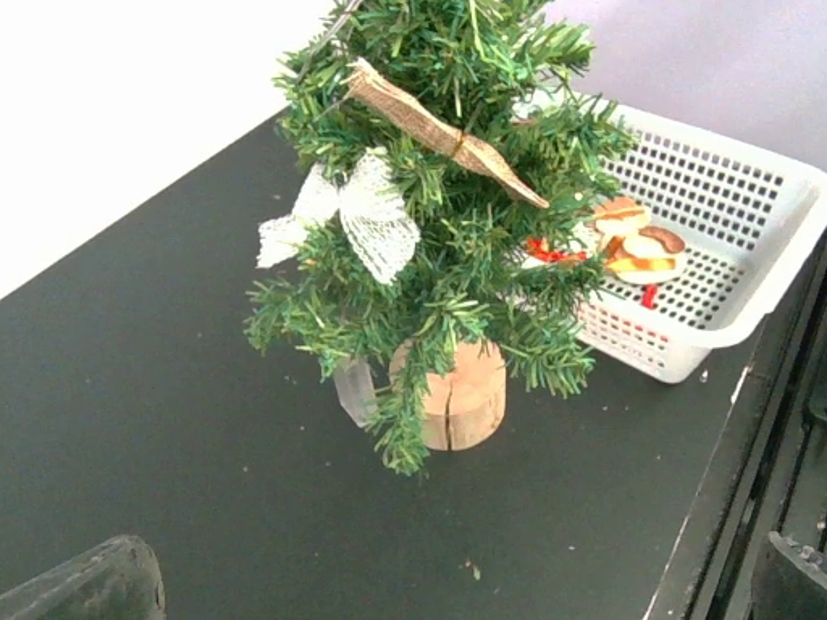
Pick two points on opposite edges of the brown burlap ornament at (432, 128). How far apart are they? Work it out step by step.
True span ≈ 10.6 cm
Endpoints: (353, 75), (546, 206)
Apparent span = √((546 − 353)² + (206 − 75)²) = 233 px
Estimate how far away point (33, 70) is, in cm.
61.9
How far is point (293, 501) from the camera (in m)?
0.49
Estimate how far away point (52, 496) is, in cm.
50.4
